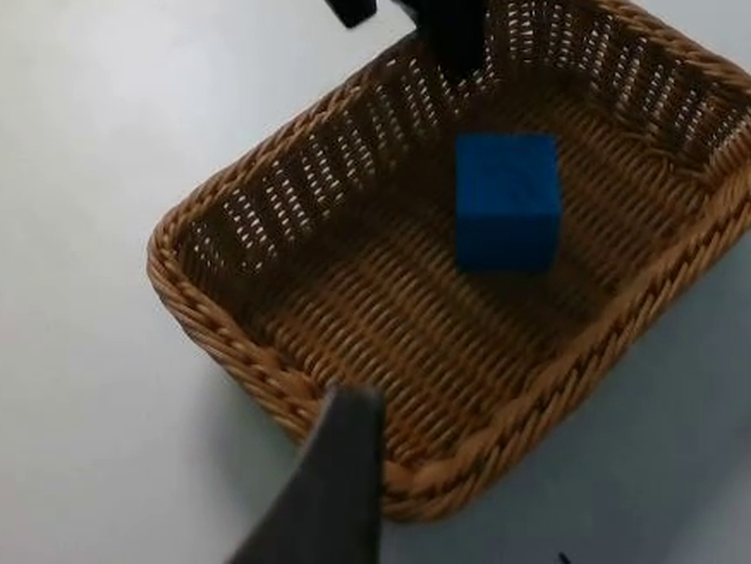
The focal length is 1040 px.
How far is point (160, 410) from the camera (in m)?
0.513
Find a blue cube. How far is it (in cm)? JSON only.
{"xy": [507, 172], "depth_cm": 51.3}
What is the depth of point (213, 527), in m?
0.478
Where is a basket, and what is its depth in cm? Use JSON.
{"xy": [306, 270], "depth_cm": 54.8}
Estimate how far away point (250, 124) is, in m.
0.621
